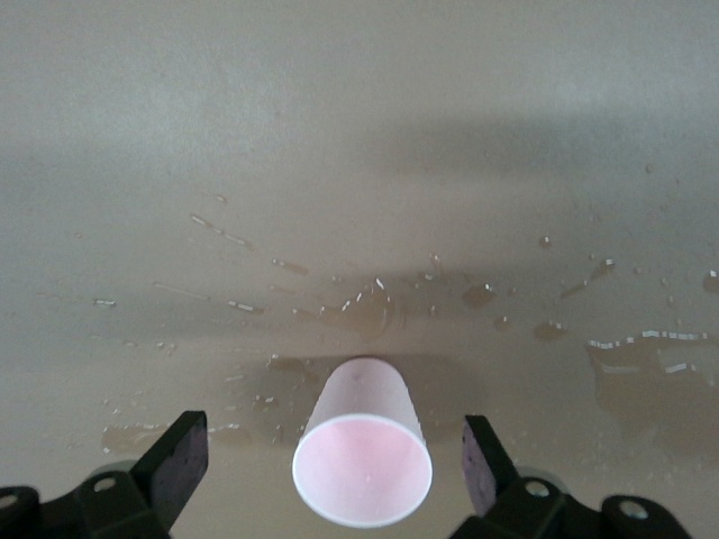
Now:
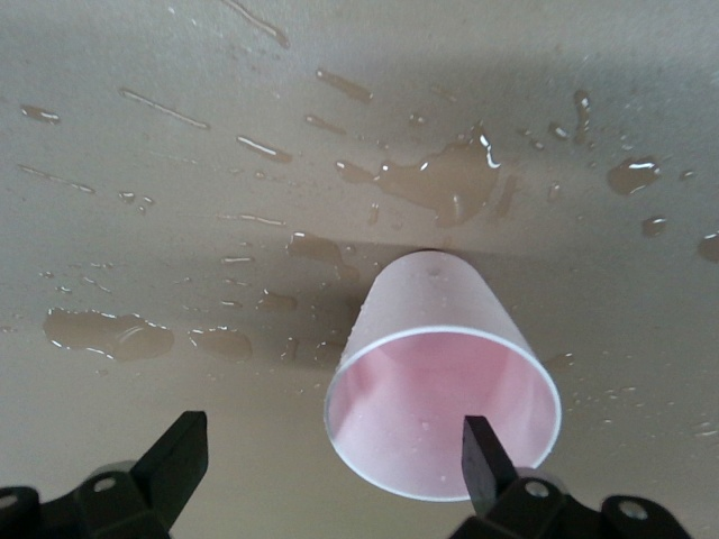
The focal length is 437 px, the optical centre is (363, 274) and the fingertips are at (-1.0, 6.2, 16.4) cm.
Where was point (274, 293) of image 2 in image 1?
[262, 397]
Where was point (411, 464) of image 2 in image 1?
[358, 505]
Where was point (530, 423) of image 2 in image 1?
[412, 484]
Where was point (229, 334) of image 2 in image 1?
[234, 429]
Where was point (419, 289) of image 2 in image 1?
[344, 390]
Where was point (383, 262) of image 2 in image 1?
[332, 367]
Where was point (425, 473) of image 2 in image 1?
[367, 510]
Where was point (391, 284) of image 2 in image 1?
[333, 385]
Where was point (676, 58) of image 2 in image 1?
[483, 228]
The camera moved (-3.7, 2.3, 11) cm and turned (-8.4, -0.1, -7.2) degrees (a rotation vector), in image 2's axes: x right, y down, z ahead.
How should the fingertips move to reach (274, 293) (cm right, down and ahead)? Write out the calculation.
Same point in image 1: (262, 397)
Lens distortion: small
With the camera's turn undone = (262, 397) rotated by (8.4, 0.1, 7.2) degrees = (255, 317)
Parallax in y = 317 - 293 = 24 px
Pixels from centre = 317 - 274 = 43 px
Depth = (focal length · move down - pixels from centre · move ahead) / parallax = (437 · 2.3 - 43 · 11) / 24 = (1005.1 - 473) / 24 = 532.1 / 24 = 22.2 cm
Right of the camera = (x - centre x) · depth / focal length = (274 - 363) · 22.2 / 437 = -4.5 cm
Down from the camera = (y - centre y) · depth / focal length = (293 - 274) · 22.2 / 437 = 1.0 cm
Offset = (right, down, depth) - fingertips = (-4.5, 1.0, 22.2) - (-1.0, 6.2, 16.4) = (-3.5, -5.2, 5.8) cm
Is that point where the fingertips would close? no
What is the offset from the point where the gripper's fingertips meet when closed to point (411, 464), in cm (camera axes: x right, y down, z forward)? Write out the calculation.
Same point in image 1: (358, 505)
Lens distortion: small
With the camera's turn undone = (358, 505) rotated by (8.4, 0.1, 7.2) degrees = (336, 426)
Parallax in x = 336 - 411 = -75 px
Pixels from centre = 336 - 363 = -27 px
Depth = (focal length · move right - pixels from centre · move ahead) / parallax = (437 · (-3.7) - (-27) · 11) / (-75) = (-1616.9 - (-297)) / (-75) = -1319.9 / (-75) = 17.6 cm
Right of the camera = (x - centre x) · depth / focal length = (411 - 363) · 17.6 / 437 = 1.9 cm
Down from the camera = (y - centre y) · depth / focal length = (464 - 274) · 17.6 / 437 = 7.7 cm
Offset = (right, down, depth) - fingertips = (1.9, 7.7, 17.6) - (-1.0, 6.2, 16.4) = (2.9, 1.5, 1.2) cm
Is that point where the fingertips would close? maybe
